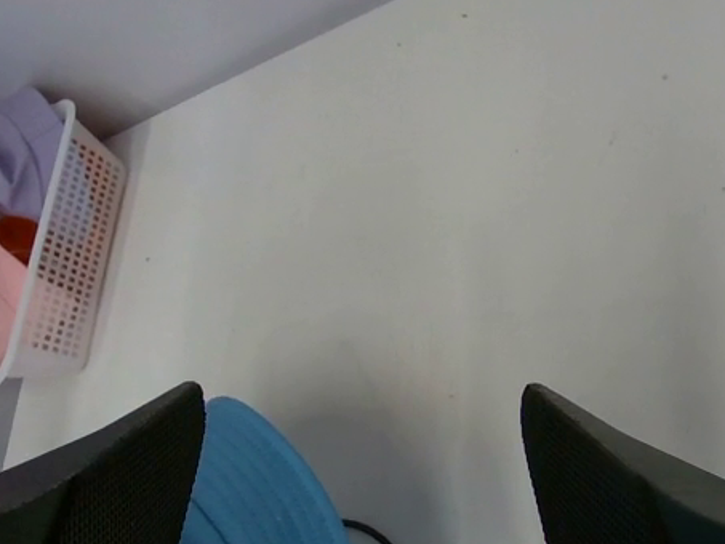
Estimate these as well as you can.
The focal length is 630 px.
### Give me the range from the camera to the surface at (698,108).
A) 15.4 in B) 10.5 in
A) 15.4 in

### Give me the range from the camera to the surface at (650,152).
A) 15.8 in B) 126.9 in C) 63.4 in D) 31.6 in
A) 15.8 in

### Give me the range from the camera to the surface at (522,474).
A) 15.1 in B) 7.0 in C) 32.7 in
A) 15.1 in

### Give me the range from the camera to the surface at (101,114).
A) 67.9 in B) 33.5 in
B) 33.5 in

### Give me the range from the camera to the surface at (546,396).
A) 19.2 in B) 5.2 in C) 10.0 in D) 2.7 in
B) 5.2 in

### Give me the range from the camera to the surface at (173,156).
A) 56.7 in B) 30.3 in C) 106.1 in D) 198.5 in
B) 30.3 in

